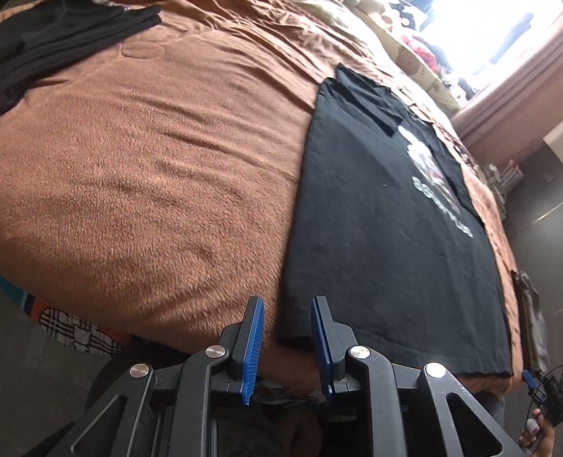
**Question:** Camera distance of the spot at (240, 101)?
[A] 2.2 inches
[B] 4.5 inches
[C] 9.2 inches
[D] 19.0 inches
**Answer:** [C] 9.2 inches

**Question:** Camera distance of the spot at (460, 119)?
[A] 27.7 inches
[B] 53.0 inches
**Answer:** [B] 53.0 inches

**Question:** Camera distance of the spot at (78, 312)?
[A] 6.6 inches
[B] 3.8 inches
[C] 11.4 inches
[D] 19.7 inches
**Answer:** [B] 3.8 inches

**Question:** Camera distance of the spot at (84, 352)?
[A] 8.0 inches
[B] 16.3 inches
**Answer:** [A] 8.0 inches

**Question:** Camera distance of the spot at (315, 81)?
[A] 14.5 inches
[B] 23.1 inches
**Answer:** [A] 14.5 inches

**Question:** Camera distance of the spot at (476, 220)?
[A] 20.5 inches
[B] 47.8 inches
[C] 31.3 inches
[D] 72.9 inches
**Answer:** [A] 20.5 inches

